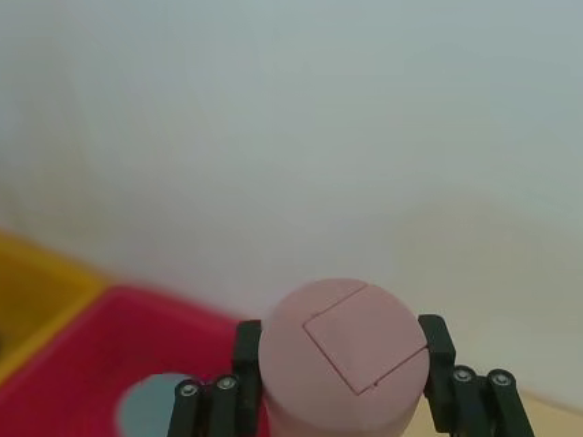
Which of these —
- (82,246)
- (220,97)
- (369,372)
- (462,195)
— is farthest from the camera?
(82,246)

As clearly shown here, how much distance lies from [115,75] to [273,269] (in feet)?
0.51

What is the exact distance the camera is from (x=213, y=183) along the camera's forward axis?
13.55 inches

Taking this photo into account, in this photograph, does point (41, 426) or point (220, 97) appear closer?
point (220, 97)

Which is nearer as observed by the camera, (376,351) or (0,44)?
(376,351)

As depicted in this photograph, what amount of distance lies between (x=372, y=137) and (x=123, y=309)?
233 millimetres

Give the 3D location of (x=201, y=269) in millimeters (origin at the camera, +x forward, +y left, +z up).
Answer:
(393, 65, -37)

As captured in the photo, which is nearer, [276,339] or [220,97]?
[276,339]

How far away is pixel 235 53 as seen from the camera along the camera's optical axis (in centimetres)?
28.4

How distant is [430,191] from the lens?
27.5 centimetres

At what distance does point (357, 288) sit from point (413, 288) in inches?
6.18

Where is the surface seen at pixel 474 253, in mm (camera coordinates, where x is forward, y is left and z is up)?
(283, -98, -19)

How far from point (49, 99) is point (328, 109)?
203 mm

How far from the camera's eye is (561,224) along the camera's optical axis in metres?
0.25

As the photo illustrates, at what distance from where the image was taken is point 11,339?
43.4cm

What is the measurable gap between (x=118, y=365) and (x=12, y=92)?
213 millimetres

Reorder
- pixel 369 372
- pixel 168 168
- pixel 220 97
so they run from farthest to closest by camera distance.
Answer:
pixel 168 168
pixel 220 97
pixel 369 372

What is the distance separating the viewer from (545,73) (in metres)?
0.22

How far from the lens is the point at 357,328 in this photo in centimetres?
16.0

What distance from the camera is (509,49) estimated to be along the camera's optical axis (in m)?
0.22

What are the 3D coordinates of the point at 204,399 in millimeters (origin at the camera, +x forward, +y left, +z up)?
(145, 23, -49)

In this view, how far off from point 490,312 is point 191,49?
0.22m

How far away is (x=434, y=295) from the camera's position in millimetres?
310
